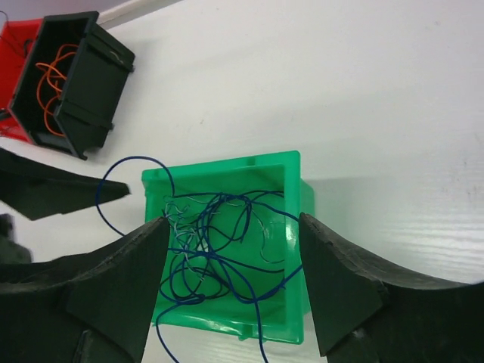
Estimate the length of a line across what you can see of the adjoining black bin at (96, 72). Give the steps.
Real span ≈ 13.2 cm
Edges: (25, 63), (119, 97)
Apparent span = √((119 - 25)² + (97 - 63)²) = 100 px
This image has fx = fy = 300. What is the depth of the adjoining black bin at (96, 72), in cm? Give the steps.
Distance from the camera = focal length × real span / apparent span = 300 × 13.2 / 100 = 39.6 cm
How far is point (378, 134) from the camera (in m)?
0.251
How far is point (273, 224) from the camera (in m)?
0.273
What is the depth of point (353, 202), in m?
0.248
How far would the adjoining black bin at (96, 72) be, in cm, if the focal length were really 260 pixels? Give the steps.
Distance from the camera = focal length × real span / apparent span = 260 × 13.2 / 100 = 34.3 cm
